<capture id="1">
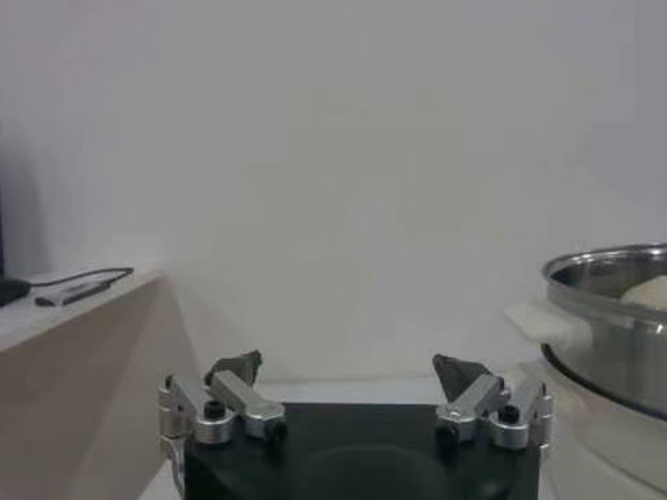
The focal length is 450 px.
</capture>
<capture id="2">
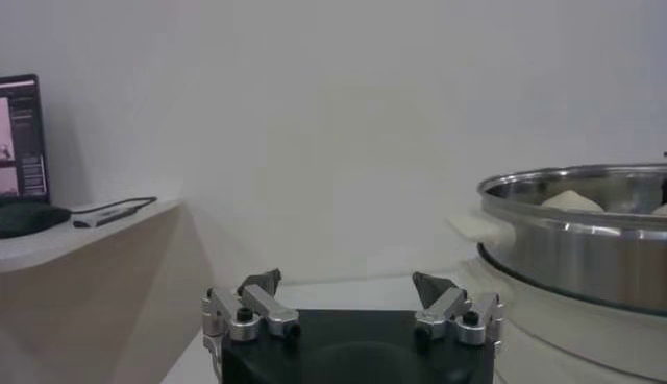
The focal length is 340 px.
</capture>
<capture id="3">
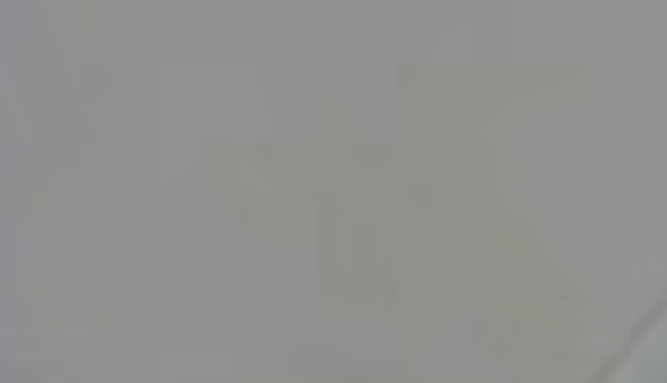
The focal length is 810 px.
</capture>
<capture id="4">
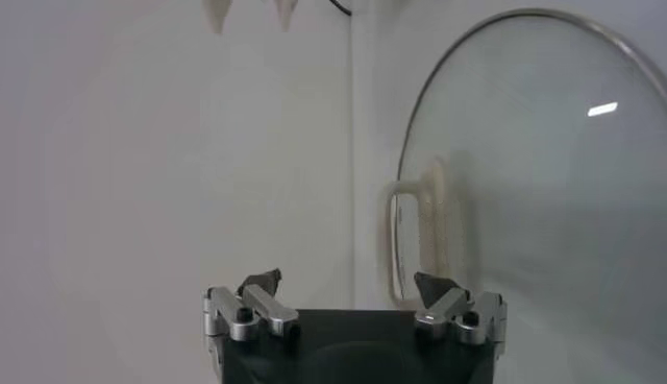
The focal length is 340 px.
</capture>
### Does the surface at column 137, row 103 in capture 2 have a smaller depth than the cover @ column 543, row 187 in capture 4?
nope

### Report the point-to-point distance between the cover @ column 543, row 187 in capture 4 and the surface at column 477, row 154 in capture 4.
6.5 centimeters

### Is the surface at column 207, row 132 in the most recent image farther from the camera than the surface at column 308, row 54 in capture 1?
nope

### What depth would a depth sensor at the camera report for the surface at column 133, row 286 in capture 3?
74.0 centimeters

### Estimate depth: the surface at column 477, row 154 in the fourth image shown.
24.4 centimeters

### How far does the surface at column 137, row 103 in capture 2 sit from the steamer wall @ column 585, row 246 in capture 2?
74.2 centimeters

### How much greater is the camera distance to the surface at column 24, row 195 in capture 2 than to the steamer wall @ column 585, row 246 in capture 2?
38.2 centimeters

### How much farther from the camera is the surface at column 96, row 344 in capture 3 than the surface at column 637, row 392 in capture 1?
45.5 centimeters

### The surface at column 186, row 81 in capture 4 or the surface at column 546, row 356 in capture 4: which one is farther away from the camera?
the surface at column 186, row 81 in capture 4

